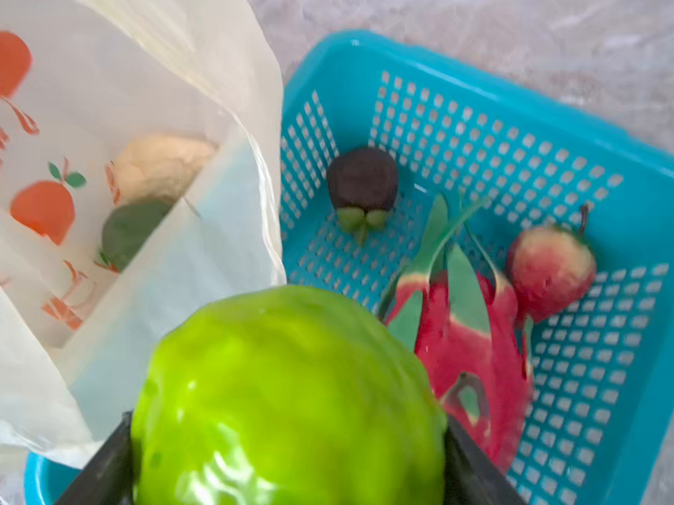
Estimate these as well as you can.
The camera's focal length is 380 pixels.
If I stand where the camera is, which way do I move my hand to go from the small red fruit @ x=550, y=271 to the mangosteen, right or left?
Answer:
Left
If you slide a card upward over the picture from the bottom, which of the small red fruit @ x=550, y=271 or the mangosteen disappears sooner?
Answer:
The small red fruit
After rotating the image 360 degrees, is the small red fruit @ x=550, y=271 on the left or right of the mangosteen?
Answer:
Right
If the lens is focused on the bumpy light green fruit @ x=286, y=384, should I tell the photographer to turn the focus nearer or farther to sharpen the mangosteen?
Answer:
Farther
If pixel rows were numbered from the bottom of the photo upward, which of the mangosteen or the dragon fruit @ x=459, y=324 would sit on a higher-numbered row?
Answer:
The mangosteen
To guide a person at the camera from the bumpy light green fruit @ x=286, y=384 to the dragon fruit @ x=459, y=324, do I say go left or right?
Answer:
Right
